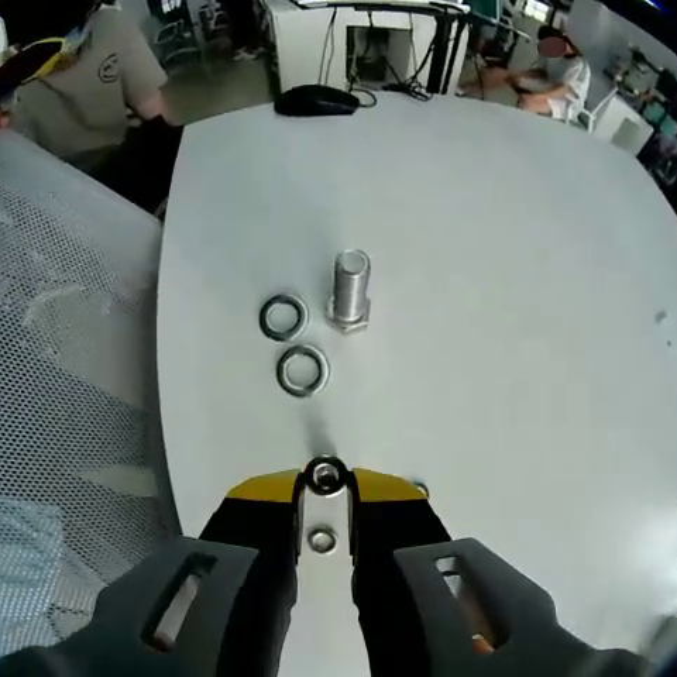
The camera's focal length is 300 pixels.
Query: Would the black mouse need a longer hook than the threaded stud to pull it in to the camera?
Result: Yes.
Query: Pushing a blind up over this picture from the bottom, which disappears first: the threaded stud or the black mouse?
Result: The threaded stud.
